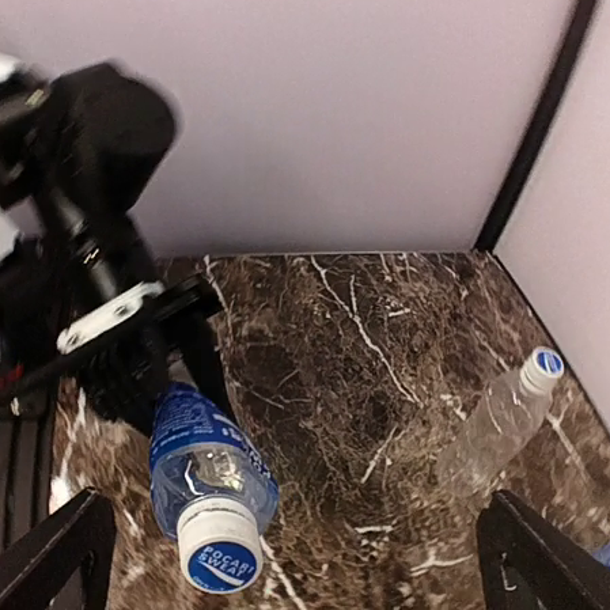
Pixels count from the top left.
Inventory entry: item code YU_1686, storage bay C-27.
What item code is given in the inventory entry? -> YU_1686
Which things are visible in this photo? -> The photo shows a blue-labelled Pocari Sweat bottle, a clear bottle with a white cap, black robotic equipment, a dark marble-patterned surface and pale walls.
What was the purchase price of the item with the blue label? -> The purchase price cannot be determined from the photo.
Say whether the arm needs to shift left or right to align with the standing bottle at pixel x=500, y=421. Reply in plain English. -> For the standing bottle at pixel x=500, y=421, it's right.
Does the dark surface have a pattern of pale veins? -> Yes, it does.
